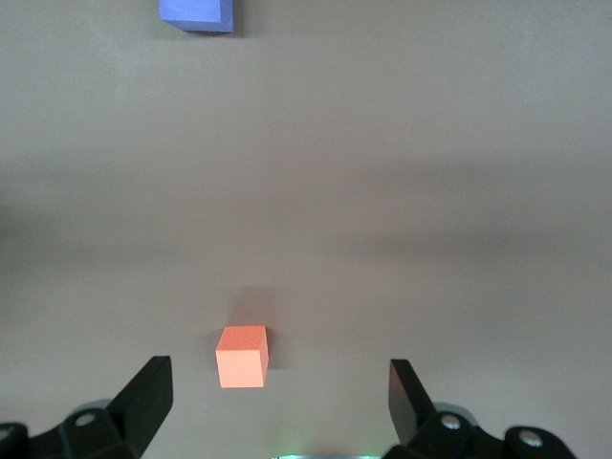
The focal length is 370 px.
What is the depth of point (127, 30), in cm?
41.7
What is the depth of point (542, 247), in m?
0.504
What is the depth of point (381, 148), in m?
0.460
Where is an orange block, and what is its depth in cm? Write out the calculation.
Pixel: (241, 355)
Opposite edges: (242, 326), (242, 387)
Span in pixels = 387 - 326 = 61 px
True span ≈ 8.4 cm
Distance = focal length × true span / span in pixels = 370 × 8.4 / 61 = 51.0 cm
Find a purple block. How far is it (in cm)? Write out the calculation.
Pixel: (195, 14)
Opposite edges: (160, 16), (233, 16)
Span in pixels = 233 - 160 = 73 px
True span ≈ 7.5 cm
Distance = focal length × true span / span in pixels = 370 × 7.5 / 73 = 38.0 cm
